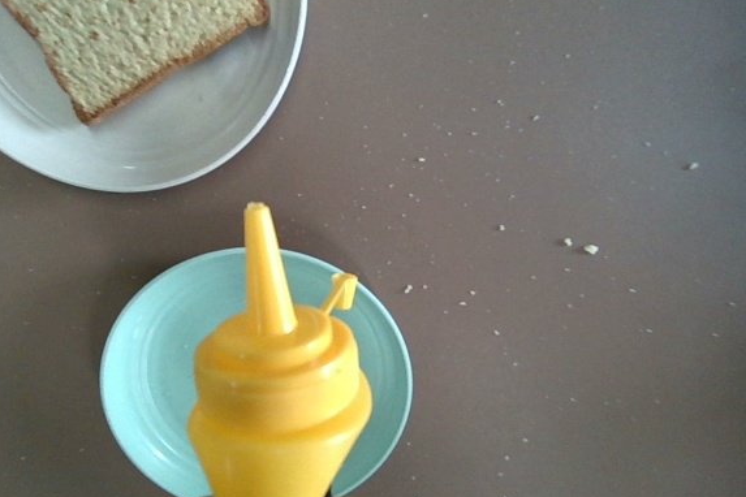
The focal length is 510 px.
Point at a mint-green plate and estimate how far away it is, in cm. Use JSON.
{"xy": [149, 390], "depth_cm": 33.7}
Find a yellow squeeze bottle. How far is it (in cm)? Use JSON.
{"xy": [284, 403], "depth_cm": 10.2}
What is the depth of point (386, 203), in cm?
31.1
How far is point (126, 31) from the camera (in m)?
0.249
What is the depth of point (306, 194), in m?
0.306
